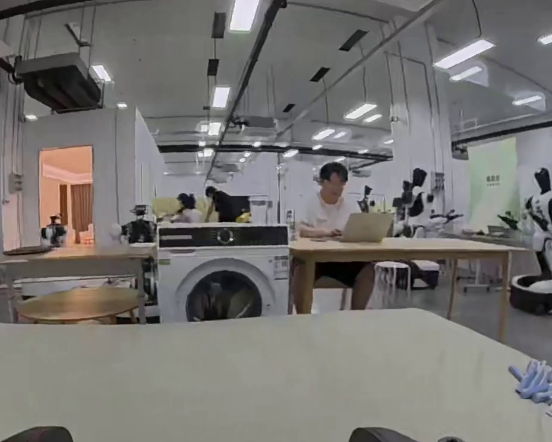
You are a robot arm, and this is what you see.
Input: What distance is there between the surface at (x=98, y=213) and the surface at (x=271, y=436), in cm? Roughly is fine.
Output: The surface at (x=98, y=213) and the surface at (x=271, y=436) are 627 cm apart.
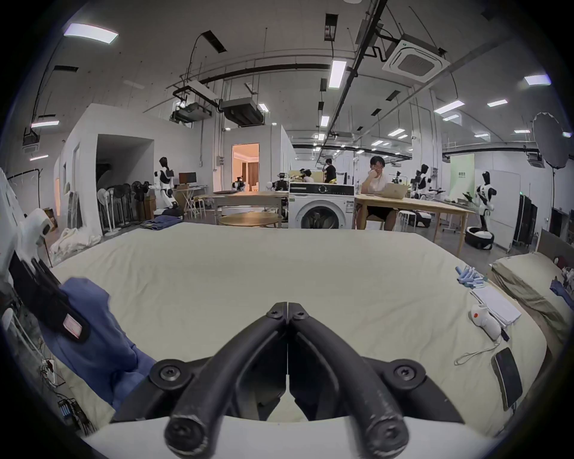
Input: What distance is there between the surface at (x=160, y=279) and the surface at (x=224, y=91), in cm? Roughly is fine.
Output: The surface at (x=160, y=279) and the surface at (x=224, y=91) are 713 cm apart.
